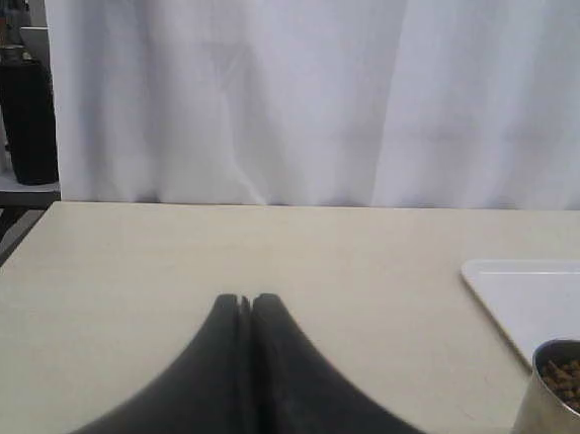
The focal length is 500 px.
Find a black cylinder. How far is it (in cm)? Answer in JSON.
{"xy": [23, 81], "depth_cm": 75.6}
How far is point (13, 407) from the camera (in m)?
0.366
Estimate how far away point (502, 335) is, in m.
0.472
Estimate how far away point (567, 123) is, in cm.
66.7
